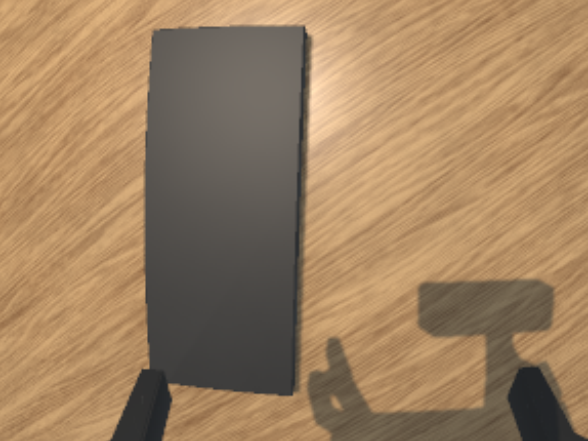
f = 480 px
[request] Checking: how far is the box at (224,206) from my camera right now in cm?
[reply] 31.3
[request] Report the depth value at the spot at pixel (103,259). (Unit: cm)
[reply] 34.9
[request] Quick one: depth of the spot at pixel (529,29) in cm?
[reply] 29.8
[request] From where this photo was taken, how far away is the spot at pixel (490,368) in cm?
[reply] 32.7
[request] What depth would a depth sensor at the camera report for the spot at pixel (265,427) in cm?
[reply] 35.0
